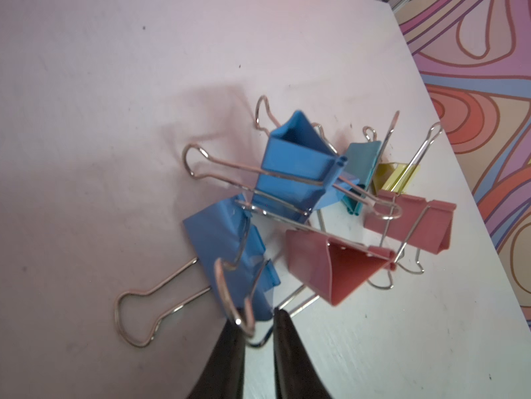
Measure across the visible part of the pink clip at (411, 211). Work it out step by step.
True span ≈ 3.1 cm
Edges: (406, 239), (414, 196)
Span in pixels = √((414 − 406)² + (239 − 196)²) = 44 px
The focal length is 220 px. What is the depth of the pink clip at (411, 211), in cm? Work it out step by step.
Distance from the camera = focal length × true span / span in pixels = 220 × 3.1 / 44 = 15.5 cm
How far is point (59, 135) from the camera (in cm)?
8.9
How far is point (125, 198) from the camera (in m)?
0.097
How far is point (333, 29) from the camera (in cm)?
24.1
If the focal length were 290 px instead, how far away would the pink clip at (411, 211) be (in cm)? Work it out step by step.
Distance from the camera = focal length × true span / span in pixels = 290 × 3.1 / 44 = 20.4 cm
